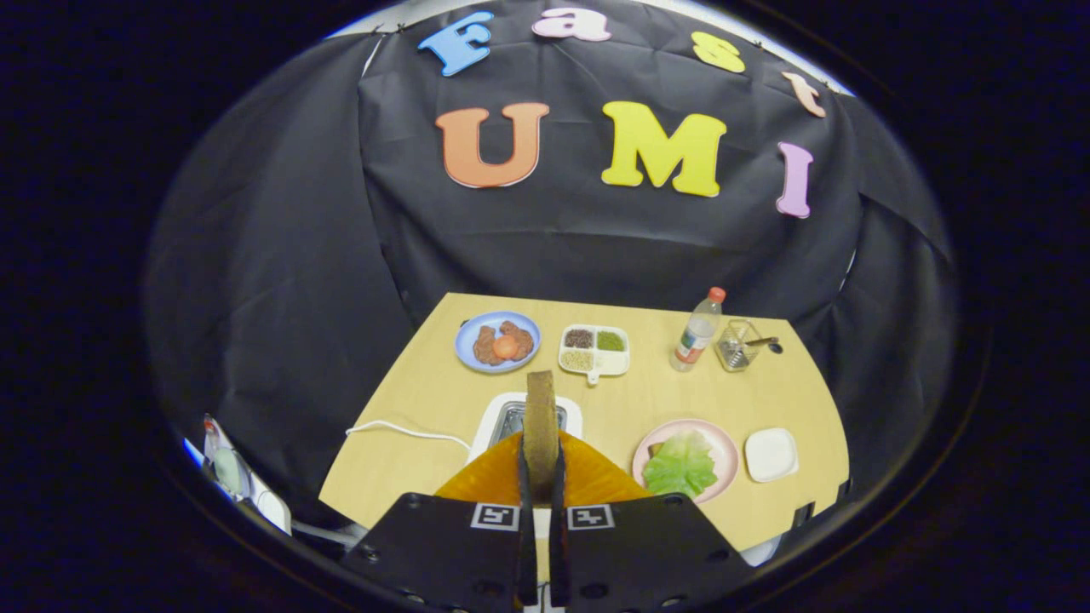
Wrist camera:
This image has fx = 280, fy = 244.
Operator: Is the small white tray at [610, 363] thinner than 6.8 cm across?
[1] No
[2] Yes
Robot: 1
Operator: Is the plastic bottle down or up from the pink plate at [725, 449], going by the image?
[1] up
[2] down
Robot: 1
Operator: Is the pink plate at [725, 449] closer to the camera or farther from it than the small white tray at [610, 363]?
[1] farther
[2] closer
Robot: 2
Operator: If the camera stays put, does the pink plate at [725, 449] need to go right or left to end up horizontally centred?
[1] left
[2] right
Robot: 1
